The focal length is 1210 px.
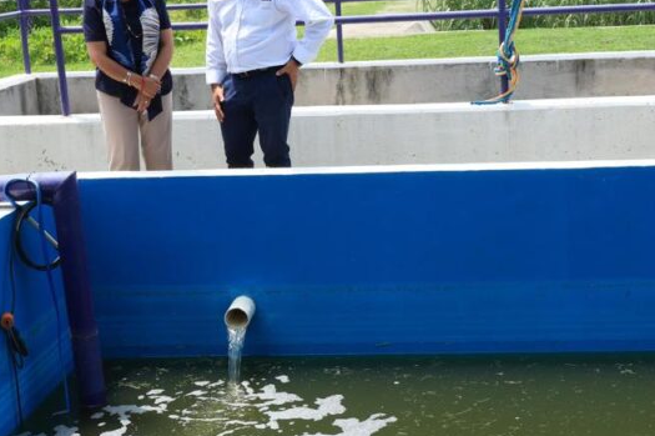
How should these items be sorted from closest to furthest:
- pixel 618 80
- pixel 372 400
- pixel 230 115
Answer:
pixel 372 400 < pixel 230 115 < pixel 618 80

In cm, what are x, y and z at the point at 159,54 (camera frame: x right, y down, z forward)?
(-89, -87, 649)

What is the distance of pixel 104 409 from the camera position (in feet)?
16.2

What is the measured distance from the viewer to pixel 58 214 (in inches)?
193

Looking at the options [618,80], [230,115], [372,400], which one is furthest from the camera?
[618,80]

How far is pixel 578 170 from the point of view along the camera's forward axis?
510cm

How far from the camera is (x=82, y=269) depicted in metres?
4.97

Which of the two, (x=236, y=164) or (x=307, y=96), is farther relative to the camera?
(x=307, y=96)

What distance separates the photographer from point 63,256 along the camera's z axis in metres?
4.94

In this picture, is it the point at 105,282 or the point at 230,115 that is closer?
the point at 105,282

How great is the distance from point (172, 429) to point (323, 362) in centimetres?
87

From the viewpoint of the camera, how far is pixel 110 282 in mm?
5450

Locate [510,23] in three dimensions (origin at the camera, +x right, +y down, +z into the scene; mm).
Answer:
(1058, -1121, 6960)

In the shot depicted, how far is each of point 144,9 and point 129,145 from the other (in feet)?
2.38

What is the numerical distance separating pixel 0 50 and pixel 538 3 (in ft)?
25.3

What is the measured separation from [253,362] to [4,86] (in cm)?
468

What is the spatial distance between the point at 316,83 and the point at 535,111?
8.76ft

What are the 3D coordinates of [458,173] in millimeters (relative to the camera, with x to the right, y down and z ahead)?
(564, -193, 5177)

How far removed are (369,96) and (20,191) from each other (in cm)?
494

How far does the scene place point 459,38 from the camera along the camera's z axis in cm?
1420

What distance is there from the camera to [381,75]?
939cm

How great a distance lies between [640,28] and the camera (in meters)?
14.8

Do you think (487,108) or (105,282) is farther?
(487,108)
